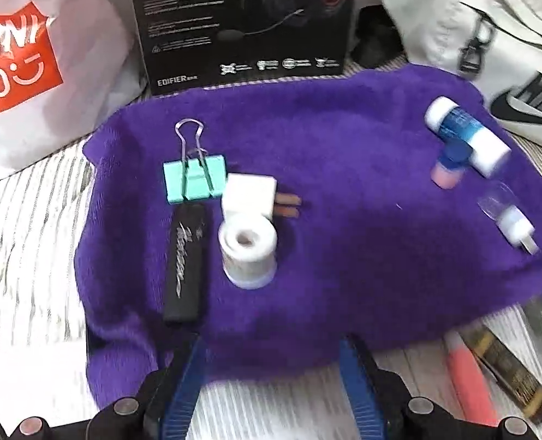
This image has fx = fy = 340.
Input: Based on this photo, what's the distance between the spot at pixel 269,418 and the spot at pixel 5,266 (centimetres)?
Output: Roughly 22.5 cm.
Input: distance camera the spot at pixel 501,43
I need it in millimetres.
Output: Roughly 235 mm.
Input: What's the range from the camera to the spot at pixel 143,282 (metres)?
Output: Roughly 0.186 m.
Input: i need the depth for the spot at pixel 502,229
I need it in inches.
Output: Roughly 8.2 in.
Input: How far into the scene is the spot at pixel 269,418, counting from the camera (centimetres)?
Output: Roughly 14.7 cm.
